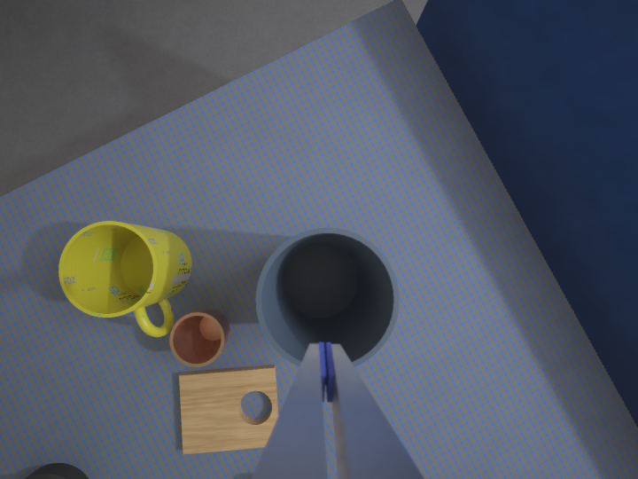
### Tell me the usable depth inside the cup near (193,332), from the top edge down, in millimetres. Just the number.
52

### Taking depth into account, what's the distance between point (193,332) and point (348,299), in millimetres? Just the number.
189

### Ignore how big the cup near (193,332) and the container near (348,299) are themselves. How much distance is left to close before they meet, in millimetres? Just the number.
62

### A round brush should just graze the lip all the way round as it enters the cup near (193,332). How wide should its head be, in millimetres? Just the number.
50

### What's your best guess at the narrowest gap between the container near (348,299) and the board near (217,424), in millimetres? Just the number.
67

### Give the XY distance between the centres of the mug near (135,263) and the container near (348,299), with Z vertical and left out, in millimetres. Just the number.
205

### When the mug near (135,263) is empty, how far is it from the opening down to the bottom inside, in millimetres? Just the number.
84

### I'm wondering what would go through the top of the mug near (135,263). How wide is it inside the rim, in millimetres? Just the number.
84

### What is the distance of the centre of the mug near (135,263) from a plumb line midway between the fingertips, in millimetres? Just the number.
197

